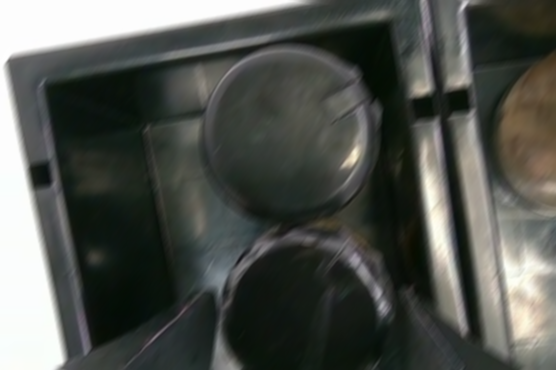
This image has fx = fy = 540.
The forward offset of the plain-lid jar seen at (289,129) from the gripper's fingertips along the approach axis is 15 mm.
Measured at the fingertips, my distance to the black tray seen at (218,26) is 83 mm.
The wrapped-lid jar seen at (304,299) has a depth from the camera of 123 mm.
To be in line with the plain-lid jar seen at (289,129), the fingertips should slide 2 mm left.
